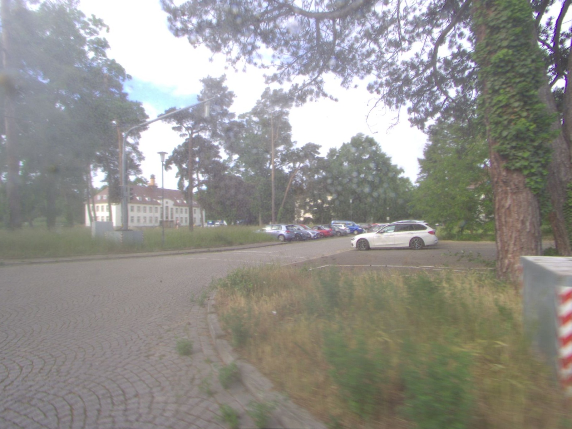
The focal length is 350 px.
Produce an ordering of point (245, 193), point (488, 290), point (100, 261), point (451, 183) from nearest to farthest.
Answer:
1. point (488, 290)
2. point (100, 261)
3. point (451, 183)
4. point (245, 193)

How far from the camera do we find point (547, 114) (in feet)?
18.5

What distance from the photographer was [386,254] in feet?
54.4

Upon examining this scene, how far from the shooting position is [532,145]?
559 cm

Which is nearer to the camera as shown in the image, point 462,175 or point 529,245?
point 529,245

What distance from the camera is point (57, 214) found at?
2745 cm

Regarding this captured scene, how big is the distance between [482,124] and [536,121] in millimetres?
813

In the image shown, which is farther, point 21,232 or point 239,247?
point 239,247

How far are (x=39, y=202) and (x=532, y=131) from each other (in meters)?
30.4

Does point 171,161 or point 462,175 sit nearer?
point 462,175

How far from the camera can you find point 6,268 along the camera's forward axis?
12.0 meters

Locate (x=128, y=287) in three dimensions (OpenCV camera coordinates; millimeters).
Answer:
(-3787, 1681, 8251)

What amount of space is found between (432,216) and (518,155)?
72.9 feet

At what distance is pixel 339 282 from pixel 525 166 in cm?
370

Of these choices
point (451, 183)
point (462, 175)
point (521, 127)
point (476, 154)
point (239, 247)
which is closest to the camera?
point (521, 127)

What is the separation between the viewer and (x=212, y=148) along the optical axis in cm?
3485

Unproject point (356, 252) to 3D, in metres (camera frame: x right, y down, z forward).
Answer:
(3.60, 1.88, 18.10)

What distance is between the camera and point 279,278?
703 centimetres

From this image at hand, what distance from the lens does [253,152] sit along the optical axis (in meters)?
77.7

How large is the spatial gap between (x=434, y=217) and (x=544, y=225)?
21810mm

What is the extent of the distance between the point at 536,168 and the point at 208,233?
2033 centimetres

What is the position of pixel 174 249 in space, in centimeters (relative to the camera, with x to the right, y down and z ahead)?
(-641, 191, 1973)

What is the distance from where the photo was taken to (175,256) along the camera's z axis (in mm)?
16327
